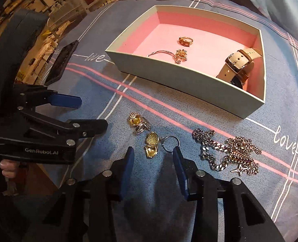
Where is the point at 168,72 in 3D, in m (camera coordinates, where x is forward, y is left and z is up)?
(0.126, -0.020, 0.053)

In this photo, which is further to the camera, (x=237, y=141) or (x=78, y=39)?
(x=78, y=39)

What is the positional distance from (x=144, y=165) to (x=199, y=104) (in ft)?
0.32

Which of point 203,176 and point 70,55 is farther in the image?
point 70,55

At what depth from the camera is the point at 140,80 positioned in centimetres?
17.3

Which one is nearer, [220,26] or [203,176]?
[203,176]

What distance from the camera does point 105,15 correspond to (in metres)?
0.28

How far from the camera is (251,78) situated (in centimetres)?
11.8

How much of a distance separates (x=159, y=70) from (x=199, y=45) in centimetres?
10.4

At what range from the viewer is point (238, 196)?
0.162ft

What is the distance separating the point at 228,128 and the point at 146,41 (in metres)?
0.20

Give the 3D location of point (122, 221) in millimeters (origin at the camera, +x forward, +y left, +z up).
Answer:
(118, 34, -128)

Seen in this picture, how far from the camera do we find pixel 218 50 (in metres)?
0.15

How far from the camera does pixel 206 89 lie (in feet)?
0.38

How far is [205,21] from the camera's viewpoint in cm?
14.9

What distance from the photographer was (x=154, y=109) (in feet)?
0.51

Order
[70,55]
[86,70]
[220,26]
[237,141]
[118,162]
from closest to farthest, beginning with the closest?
[118,162] < [237,141] < [220,26] < [86,70] < [70,55]

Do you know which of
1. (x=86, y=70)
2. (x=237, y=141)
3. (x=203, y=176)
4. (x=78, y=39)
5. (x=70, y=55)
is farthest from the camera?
(x=78, y=39)

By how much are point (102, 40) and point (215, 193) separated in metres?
0.34

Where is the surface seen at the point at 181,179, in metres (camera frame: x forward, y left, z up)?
(0.080, -0.023, -0.042)

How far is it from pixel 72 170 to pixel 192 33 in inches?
12.16

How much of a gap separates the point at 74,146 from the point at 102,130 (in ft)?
0.20

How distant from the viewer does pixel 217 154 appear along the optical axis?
4.74 inches
